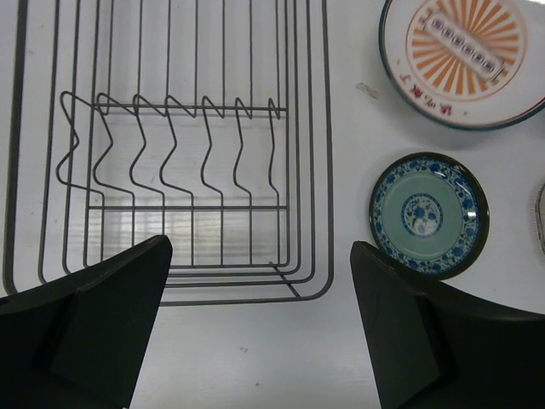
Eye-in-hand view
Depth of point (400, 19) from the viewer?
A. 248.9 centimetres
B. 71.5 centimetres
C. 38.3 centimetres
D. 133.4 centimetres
C.
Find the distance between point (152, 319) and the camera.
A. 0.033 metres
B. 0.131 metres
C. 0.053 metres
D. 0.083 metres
B.
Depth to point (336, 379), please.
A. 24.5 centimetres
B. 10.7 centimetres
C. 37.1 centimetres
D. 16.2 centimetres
C.
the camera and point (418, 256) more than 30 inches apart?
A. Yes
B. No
B.
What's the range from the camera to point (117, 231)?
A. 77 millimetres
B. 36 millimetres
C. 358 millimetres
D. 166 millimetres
C.
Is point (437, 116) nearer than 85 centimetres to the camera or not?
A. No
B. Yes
B.
